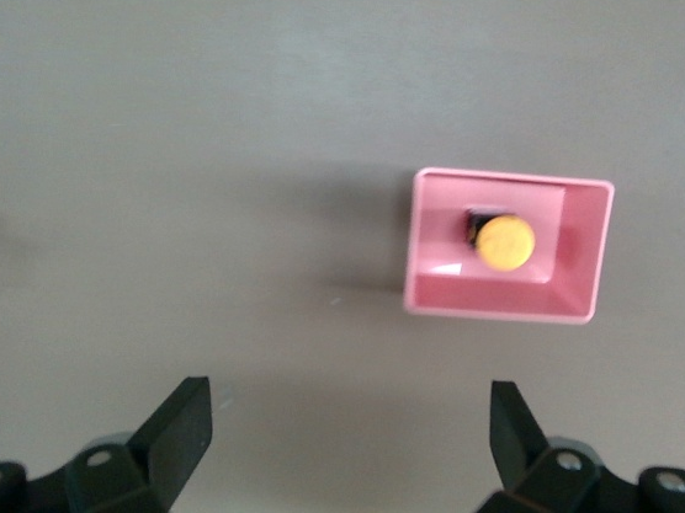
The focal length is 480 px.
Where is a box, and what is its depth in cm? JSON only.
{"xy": [580, 258], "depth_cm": 38.4}
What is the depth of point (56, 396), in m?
0.440
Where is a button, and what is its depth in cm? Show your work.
Position in the image: (504, 242)
Edges: (485, 263), (525, 223)
Size in the image = sqrt((525 - 485)**2 + (263 - 223)**2) = 57 px
Actual size ~ 4.1 cm
Distance from the camera = focal length * actual size / size in the image = 480 * 4.1 / 57 = 34.5 cm
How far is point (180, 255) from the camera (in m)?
0.419
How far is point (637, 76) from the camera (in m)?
0.399
